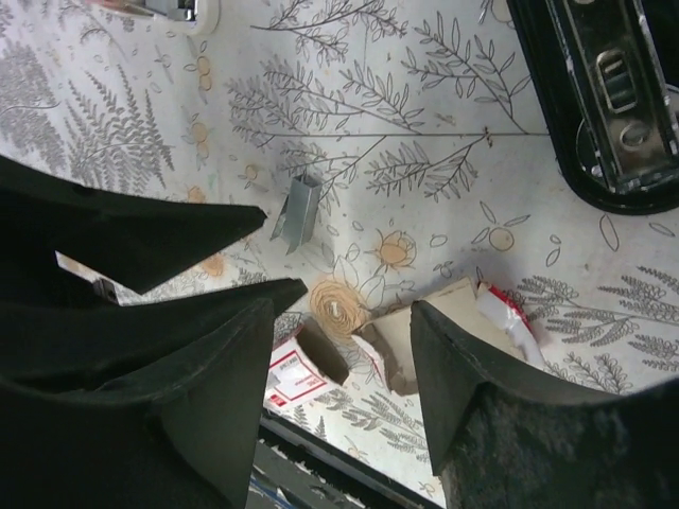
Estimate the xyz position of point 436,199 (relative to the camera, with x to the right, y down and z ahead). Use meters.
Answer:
(0.037, -0.024, 0.165)

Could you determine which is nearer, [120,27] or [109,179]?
[120,27]

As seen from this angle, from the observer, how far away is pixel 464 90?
143mm

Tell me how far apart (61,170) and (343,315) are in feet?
1.003

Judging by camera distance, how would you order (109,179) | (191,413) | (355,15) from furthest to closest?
(109,179)
(355,15)
(191,413)

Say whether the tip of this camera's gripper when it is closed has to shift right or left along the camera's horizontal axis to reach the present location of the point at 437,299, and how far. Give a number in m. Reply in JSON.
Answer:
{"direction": "right", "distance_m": 0.042}

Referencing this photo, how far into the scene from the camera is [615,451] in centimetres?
4.2

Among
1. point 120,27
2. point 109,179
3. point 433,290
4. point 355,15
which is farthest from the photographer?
point 109,179

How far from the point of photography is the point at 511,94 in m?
0.135

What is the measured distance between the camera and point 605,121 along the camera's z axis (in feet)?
0.322

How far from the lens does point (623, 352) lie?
145 millimetres

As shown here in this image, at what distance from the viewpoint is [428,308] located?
132mm

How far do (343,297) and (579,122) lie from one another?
0.437 feet

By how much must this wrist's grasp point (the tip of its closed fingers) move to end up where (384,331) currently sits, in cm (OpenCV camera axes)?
(2.1, 1.7, 5.7)

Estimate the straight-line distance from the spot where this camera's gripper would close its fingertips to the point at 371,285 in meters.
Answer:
0.055

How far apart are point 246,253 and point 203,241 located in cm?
4.8

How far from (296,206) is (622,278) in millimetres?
141

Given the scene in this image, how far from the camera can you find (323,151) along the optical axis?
18.8 centimetres

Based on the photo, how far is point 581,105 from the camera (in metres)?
0.101

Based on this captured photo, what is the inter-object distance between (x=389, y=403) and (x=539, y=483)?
0.176 meters

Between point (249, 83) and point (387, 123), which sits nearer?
point (387, 123)

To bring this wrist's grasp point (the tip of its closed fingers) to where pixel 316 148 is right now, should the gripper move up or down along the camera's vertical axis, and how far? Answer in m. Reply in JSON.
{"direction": "up", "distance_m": 0.069}

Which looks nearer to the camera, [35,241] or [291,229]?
[35,241]

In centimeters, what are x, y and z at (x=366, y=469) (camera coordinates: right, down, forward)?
(1.5, 13.7, 26.8)

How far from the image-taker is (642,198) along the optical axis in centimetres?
11.7

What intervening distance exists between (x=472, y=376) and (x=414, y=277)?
0.350 ft

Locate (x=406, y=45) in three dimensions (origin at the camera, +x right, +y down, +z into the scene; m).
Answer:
(0.023, -0.077, 0.149)
